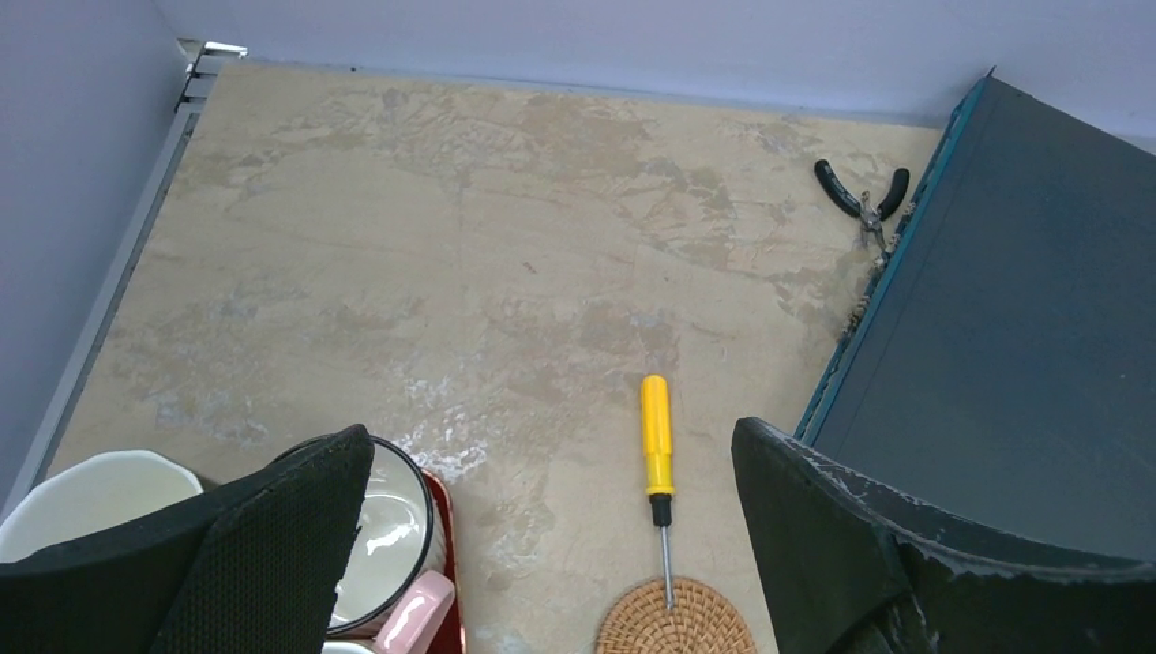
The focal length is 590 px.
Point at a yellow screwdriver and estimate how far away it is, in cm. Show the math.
Pixel: (656, 395)
Edge pixels: (652, 375), (669, 610)
Size in the image = sqrt((669 - 652)^2 + (610 - 375)^2) = 236 px
Real size: about 14.6 cm
Depth = focal length * real size / size in the image = 590 * 14.6 / 236 = 36.5 cm
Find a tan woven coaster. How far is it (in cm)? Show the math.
Pixel: (700, 627)
Edge pixels: (607, 615), (739, 615)
Size in the image = 739 - 607 = 132 px
Real size: about 8.0 cm
Depth = focal length * real size / size in the image = 590 * 8.0 / 132 = 35.8 cm
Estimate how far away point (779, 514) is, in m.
0.115
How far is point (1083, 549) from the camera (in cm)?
34.8
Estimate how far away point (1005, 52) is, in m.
0.518
